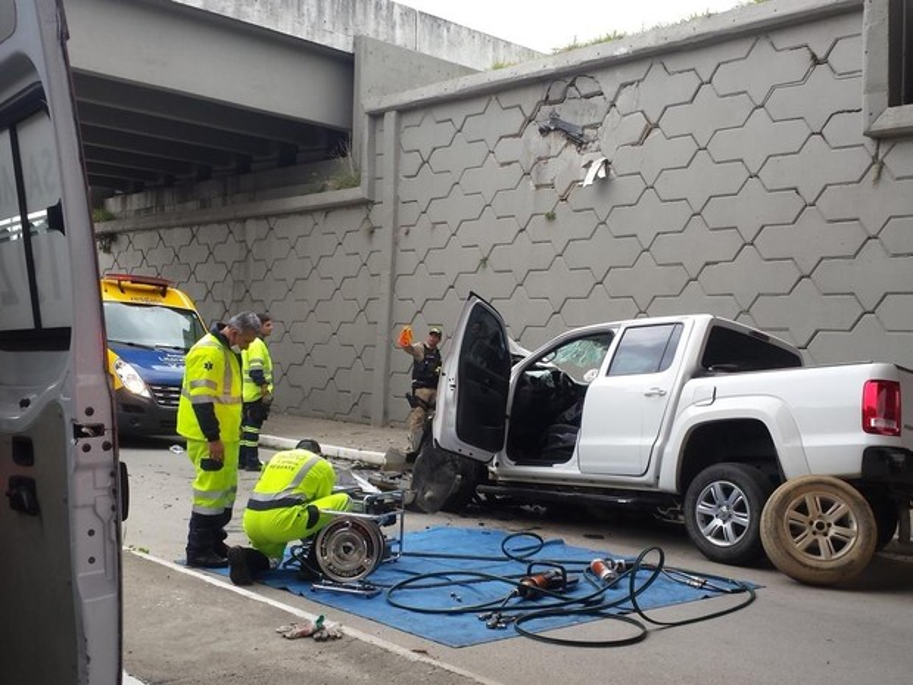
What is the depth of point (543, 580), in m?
5.95
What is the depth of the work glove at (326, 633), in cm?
485.5
